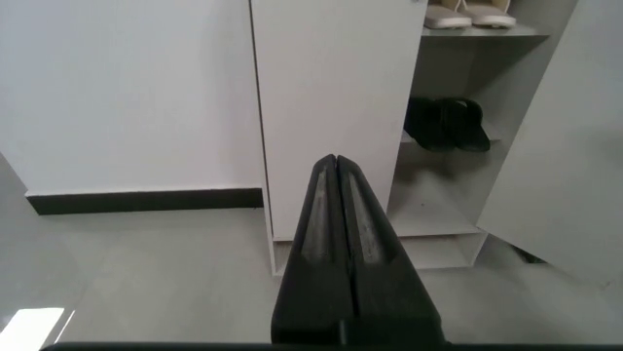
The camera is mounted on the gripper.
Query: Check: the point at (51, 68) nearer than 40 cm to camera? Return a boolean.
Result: False
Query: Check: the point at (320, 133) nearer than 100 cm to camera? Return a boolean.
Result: True
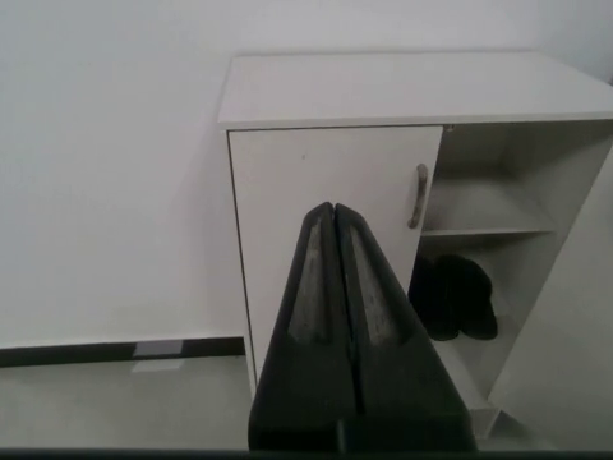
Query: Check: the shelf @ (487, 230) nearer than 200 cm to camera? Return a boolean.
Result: True
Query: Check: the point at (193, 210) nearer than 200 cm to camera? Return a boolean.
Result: True
